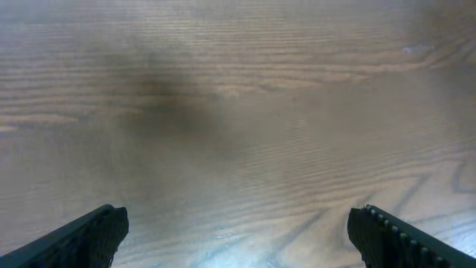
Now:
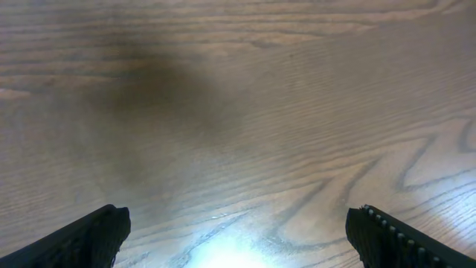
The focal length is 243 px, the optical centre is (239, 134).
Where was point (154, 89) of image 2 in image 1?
[176, 121]
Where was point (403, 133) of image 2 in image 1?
[396, 171]
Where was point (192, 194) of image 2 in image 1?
[201, 214]
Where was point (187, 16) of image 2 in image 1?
[208, 63]
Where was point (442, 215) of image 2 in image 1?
hidden
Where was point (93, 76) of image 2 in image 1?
[127, 108]
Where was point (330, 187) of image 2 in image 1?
[327, 217]
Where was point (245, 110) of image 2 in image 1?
[251, 143]
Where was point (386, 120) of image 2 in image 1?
[380, 158]
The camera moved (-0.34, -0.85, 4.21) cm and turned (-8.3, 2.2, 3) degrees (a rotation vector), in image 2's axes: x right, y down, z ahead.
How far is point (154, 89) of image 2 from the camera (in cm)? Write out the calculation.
Match in image 1: (176, 121)
Lens distortion: small
Corrected for the turn = (176, 121) rotated by (8.3, -2.2, -3) degrees = (163, 89)
Parallax in x = 163 − 154 = 9 px, too small to triangulate
Depth by eye ≈ 26.4 cm
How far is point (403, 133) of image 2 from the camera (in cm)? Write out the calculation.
Match in image 1: (396, 171)
Lens distortion: small
Corrected for the turn = (396, 171) rotated by (8.3, -2.2, -3) degrees = (383, 127)
Parallax in x = 383 − 403 = -20 px
Pixels from centre = 383 − 239 = 144 px
Depth = (focal length × move right − pixels from centre × move ahead) ÷ parallax = (243 × (-0.34) − 144 × 4.21) ÷ (-20) = (-82.62 − 606.24) ÷ (-20) = -688.86 ÷ (-20) = 34.4 cm
